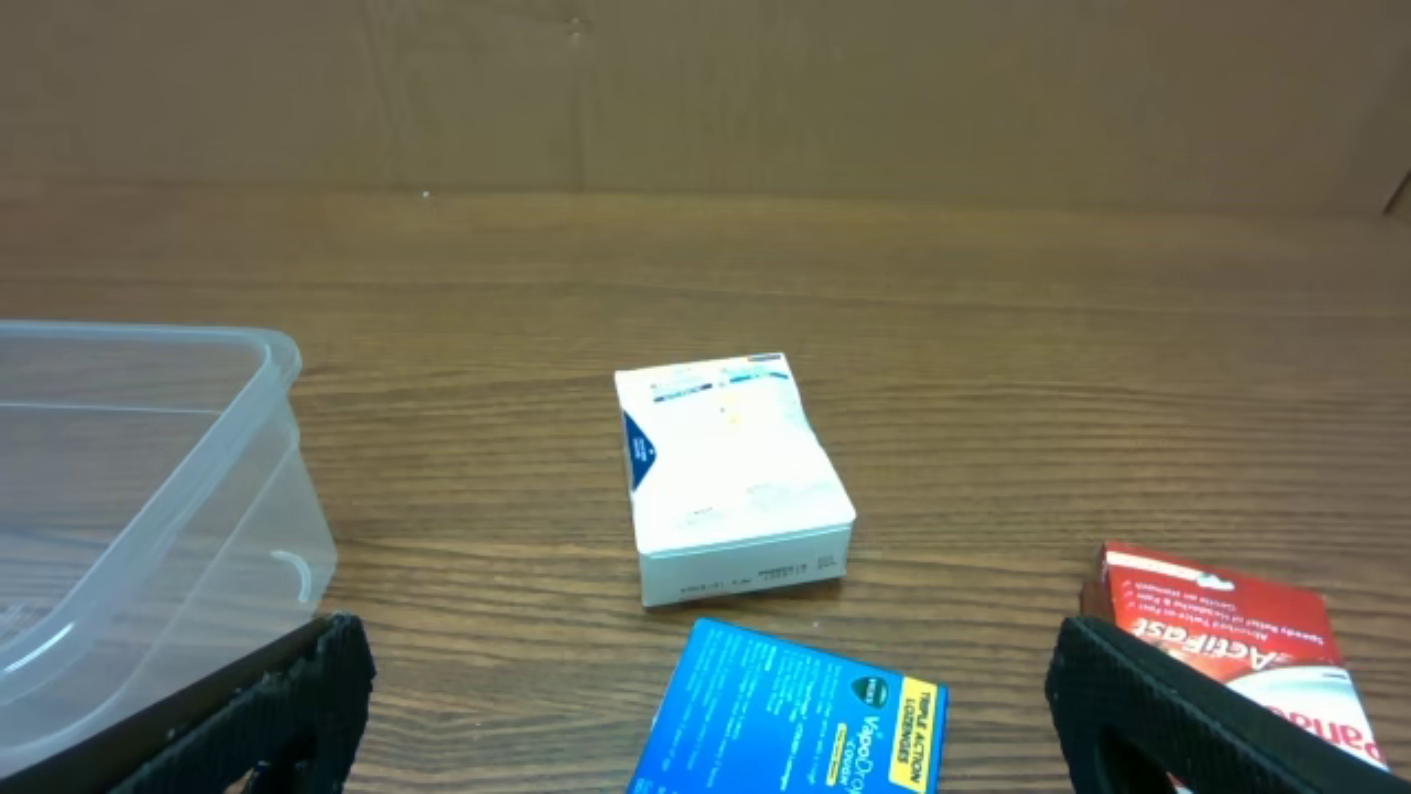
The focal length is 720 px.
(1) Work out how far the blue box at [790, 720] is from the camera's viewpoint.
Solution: 208 millimeters
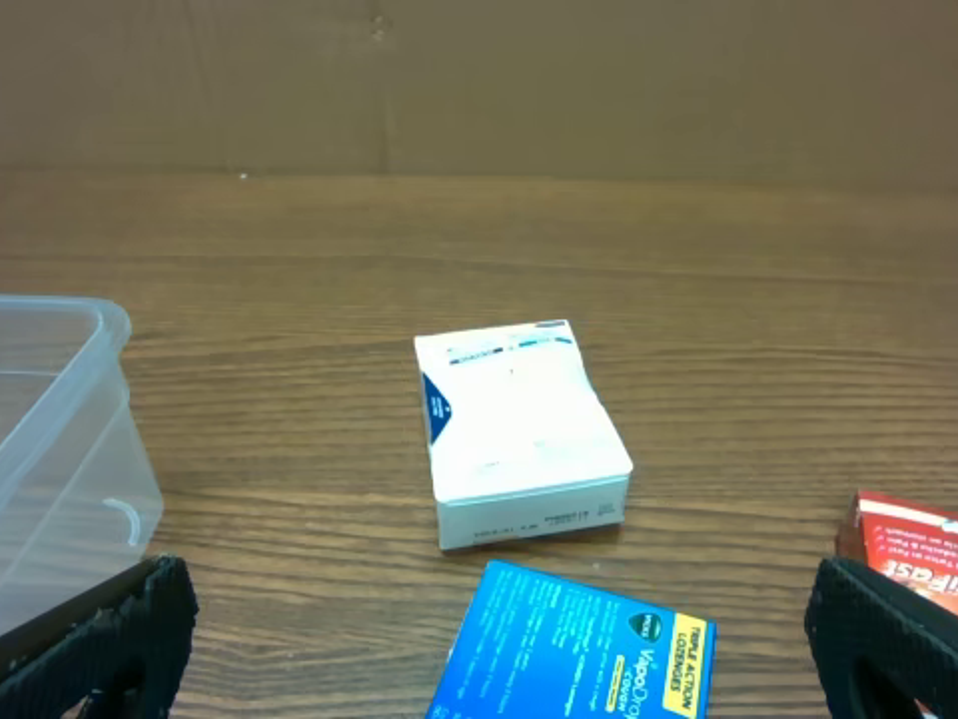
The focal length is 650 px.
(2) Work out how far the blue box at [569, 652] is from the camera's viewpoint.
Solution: 208 millimeters
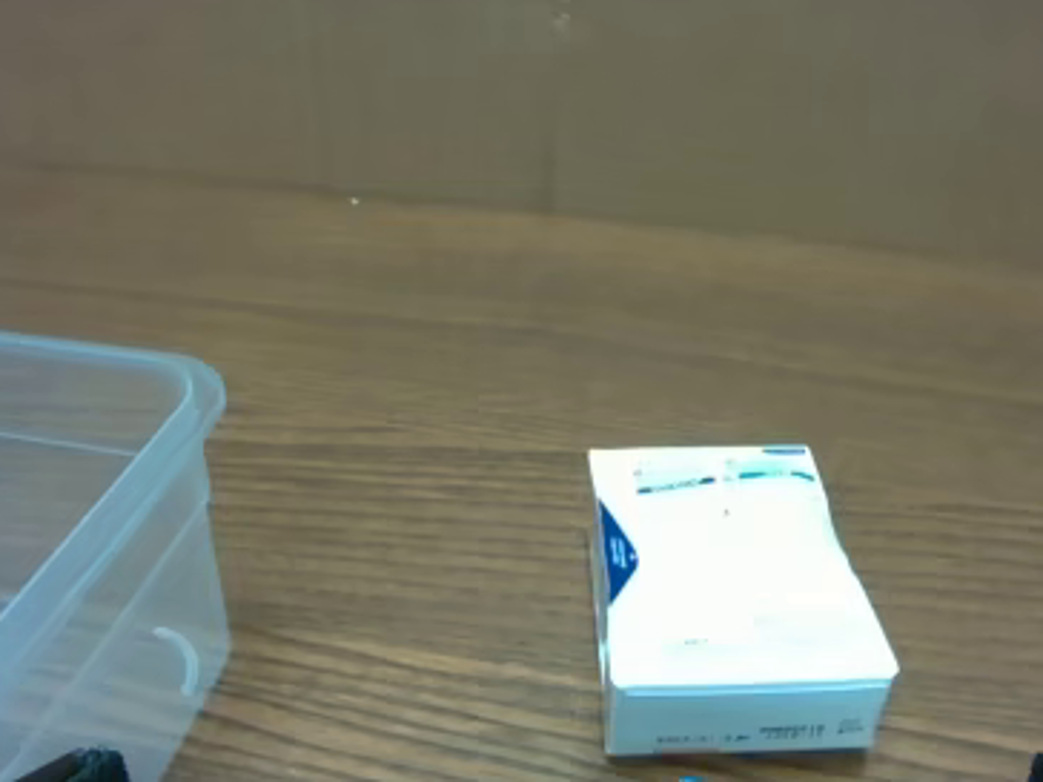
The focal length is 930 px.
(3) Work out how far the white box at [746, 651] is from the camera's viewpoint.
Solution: 259 millimeters
